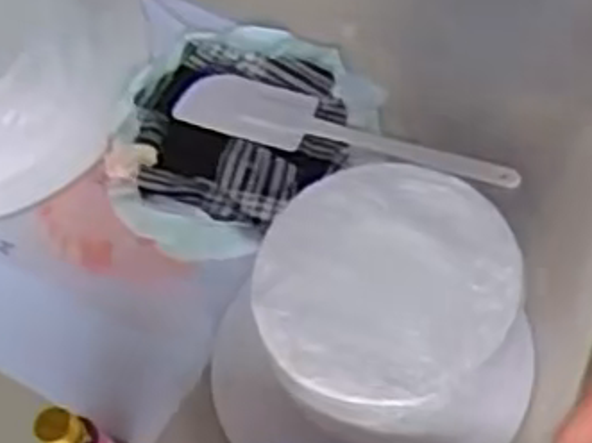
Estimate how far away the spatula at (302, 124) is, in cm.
71.1
